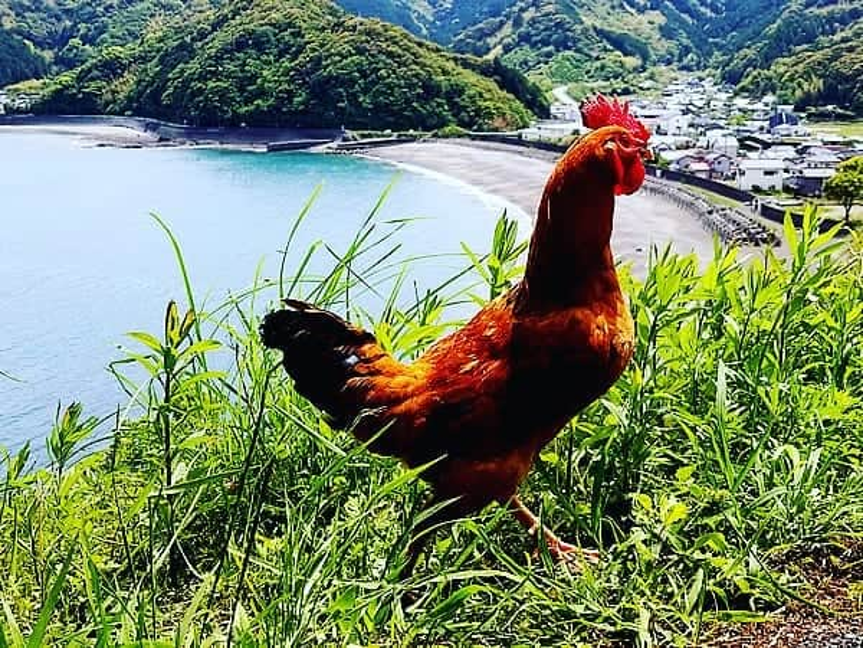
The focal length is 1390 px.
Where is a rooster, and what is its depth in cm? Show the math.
Pixel: (494, 350)
Opposite edges: (394, 454), (649, 134)
Span in pixels = sqrt((649 - 394)^2 + (454 - 134)^2) = 409 px
True span: about 43.0 cm
Distance = focal length * true span / span in pixels = 1390 * 43.0 / 409 = 146.1 cm
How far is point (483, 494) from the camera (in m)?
1.466
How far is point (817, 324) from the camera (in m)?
1.856
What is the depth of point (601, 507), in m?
1.576
